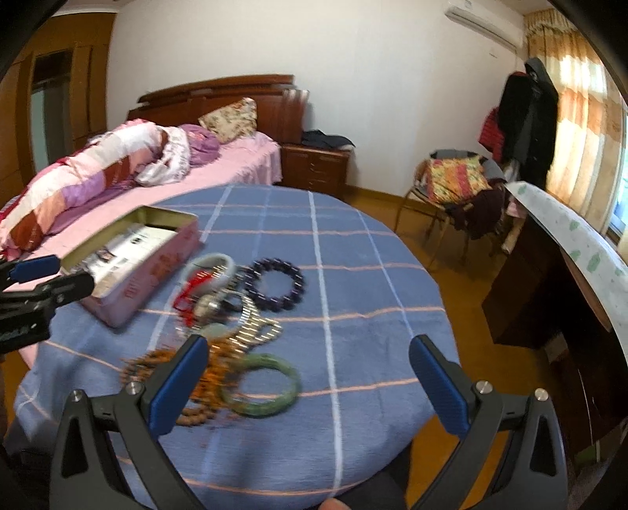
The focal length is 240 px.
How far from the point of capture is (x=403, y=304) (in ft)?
0.887

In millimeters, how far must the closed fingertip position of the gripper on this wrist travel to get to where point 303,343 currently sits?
108

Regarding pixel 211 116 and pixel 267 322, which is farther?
pixel 211 116

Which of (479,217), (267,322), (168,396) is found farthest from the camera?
(479,217)

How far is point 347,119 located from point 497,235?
68.34 inches

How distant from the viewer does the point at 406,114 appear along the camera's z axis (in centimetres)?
165.5

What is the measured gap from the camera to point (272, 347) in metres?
0.224

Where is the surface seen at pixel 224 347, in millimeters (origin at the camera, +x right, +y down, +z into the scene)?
(-69, 67, 189)

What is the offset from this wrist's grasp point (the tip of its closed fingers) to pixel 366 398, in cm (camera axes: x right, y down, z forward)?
(5.0, 7.4, 5.0)

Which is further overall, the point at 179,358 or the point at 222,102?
the point at 222,102

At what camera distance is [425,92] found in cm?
148.3

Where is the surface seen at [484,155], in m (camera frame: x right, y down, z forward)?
(1.729, -1.096, 1.669)

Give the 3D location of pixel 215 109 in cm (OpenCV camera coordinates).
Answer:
(-78.5, -137.7, 164.4)

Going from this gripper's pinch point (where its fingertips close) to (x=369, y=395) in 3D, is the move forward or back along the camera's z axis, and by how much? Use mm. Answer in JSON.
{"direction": "forward", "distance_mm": 52}

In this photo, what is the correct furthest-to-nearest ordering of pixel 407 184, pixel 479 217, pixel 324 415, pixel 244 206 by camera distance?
pixel 407 184 > pixel 479 217 > pixel 244 206 > pixel 324 415

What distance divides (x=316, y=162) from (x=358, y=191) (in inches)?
24.78

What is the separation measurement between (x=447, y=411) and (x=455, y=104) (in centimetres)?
243.6

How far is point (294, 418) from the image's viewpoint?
16.3 centimetres

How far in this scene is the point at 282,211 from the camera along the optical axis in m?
0.442

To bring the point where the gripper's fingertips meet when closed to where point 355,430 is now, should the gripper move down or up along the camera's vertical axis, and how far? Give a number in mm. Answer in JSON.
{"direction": "down", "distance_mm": 90}

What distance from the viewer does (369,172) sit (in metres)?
2.055

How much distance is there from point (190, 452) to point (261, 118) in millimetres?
2063

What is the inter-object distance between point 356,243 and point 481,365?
1007 millimetres

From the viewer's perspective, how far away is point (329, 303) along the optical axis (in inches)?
10.83

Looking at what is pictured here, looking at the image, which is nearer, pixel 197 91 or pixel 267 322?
pixel 267 322

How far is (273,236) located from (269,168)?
1.314m

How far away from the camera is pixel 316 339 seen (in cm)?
23.4
